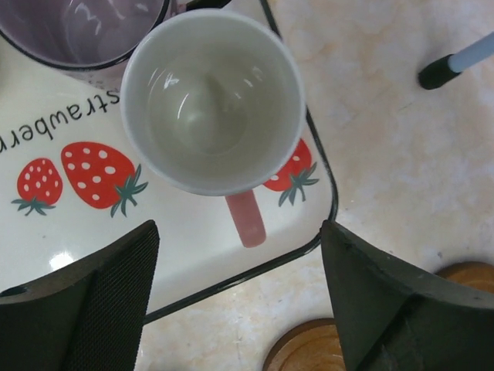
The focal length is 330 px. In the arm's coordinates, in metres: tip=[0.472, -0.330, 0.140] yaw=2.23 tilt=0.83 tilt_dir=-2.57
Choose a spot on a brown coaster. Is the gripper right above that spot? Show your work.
Brown coaster: at (480, 276)
Spot straight below the gripper: (225, 204)
Gap right in the image ≈ 0.212 m
Gap up in the image ≈ -0.061 m
Image right, in the arm's axes = (cos(yaw), sin(yaw)) = (cos(2.23), sin(2.23)) = (-0.612, 0.790)
Image up, in the arm's axes = (-sin(yaw), cos(yaw)) = (-0.790, -0.612)
Move = gap right × image right + gap up × image up = 0.212 × (-0.612, 0.790) + (-0.061) × (-0.790, -0.612) = (-0.082, 0.205) m
Goal = tip + move = (0.472, -0.330) + (-0.082, 0.205) = (0.390, -0.125) m
Length of the move = √((-0.082)² + 0.205²) = 0.221 m
Lined up (within 0.02 m)? 0.221 ≥ 0.02, so no
